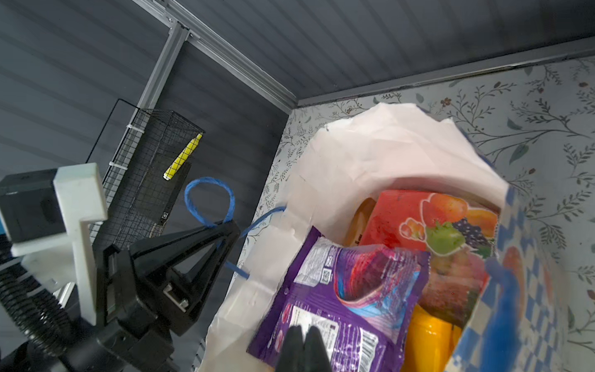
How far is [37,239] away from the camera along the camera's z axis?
161mm

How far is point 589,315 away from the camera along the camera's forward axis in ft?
0.965

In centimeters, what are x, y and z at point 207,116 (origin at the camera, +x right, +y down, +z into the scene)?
(-24.9, -18.2, 78.2)

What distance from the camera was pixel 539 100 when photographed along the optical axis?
393 mm

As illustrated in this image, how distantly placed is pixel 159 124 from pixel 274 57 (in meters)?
0.336

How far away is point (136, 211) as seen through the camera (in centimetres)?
68.8

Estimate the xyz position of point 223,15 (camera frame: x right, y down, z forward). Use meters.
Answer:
(-0.174, -0.376, 0.655)

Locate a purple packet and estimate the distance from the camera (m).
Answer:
[350,297], 0.229 m

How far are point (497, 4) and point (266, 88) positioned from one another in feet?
2.016

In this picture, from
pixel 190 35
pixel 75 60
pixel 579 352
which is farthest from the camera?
pixel 190 35

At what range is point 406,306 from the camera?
0.208 meters

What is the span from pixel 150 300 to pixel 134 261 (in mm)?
31

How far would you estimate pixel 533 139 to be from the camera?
0.383 meters

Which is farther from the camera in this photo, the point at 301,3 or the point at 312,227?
the point at 301,3

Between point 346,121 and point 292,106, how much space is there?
677mm

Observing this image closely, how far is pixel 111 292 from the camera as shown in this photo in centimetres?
18.9

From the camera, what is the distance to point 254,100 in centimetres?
86.8
